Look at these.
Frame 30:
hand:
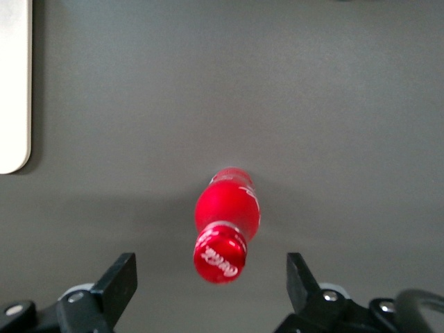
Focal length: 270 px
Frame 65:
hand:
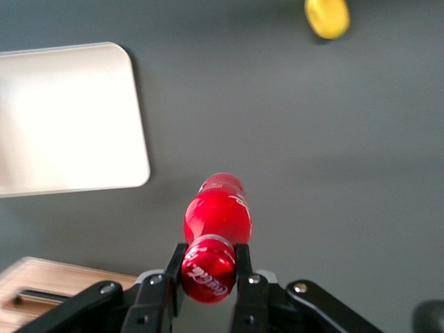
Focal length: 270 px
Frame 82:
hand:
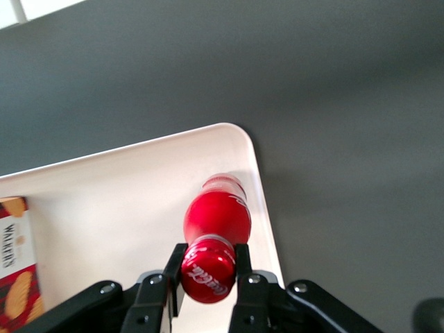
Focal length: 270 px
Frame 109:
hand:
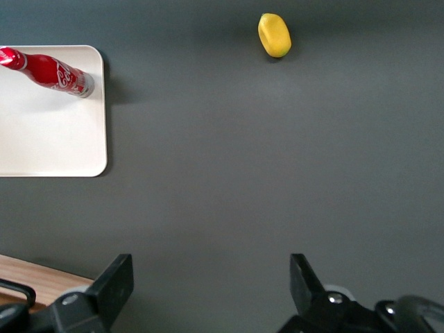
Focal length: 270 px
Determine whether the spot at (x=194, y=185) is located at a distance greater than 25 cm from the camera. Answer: Yes.
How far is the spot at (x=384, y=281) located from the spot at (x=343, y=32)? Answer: 53.3 cm.
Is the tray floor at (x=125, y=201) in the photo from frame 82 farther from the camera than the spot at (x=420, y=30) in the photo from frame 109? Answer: No.
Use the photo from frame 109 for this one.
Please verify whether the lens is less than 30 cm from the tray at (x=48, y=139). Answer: No.
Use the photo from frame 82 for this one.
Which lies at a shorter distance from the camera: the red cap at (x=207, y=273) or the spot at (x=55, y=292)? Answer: The red cap at (x=207, y=273).
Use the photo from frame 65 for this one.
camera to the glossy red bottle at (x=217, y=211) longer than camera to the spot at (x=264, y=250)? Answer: No.
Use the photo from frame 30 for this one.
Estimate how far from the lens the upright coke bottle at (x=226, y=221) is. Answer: 14.3 cm.
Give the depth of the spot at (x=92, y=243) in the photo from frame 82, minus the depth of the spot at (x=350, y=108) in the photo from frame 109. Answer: -20.1 cm.
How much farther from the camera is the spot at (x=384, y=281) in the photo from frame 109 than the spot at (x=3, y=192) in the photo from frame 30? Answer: 24.5 cm.
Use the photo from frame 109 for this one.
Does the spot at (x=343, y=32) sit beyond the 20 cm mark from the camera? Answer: Yes.
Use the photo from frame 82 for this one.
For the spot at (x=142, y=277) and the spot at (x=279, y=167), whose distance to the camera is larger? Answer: The spot at (x=279, y=167).
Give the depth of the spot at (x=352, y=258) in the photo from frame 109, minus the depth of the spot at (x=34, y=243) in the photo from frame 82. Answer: 22.0 cm.
